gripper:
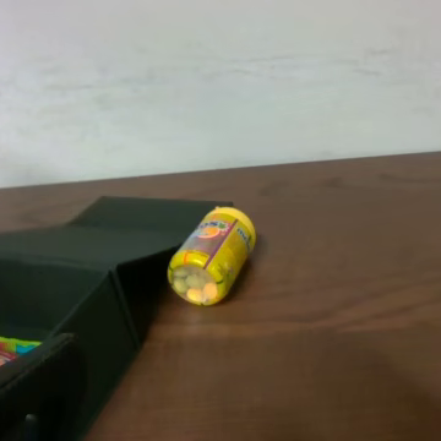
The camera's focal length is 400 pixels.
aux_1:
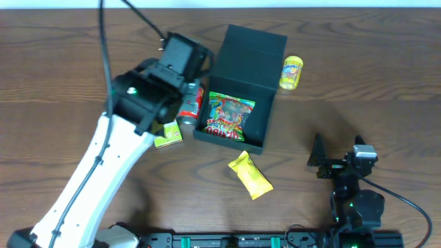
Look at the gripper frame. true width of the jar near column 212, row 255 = 5.5cm
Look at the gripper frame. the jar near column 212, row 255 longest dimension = 9.6cm
